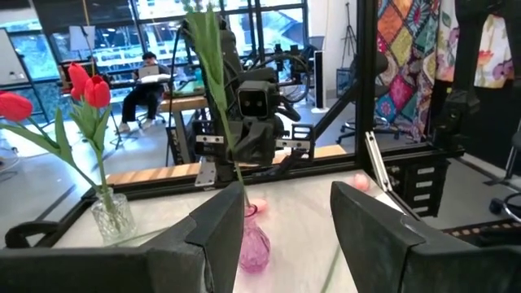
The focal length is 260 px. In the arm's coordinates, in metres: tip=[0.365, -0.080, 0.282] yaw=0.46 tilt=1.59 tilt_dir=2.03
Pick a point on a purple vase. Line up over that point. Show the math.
Purple vase: at (253, 249)
Where the gripper would land: below the picture
Offset right in the picture ≈ -0.045 m
Offset up in the picture ≈ 0.236 m
Picture right, in the arm's axes = (cos(yaw), sin(yaw)) = (cos(0.46), sin(0.46)) = (0.896, 0.444)
Picture up, in the arm's axes = (-sin(yaw), cos(yaw)) = (-0.444, 0.896)
Move = offset right · picture right + offset up · picture up = -0.045 · (0.896, 0.444) + 0.236 · (-0.444, 0.896) = (-0.145, 0.191) m
Target = tip + move = (0.365, -0.080) + (-0.145, 0.191) = (0.220, 0.111) m
Length of the move = √((-0.145)² + 0.191²) = 0.240 m
Lined up already (within 0.02 m)? 0.240 ≥ 0.02, so no
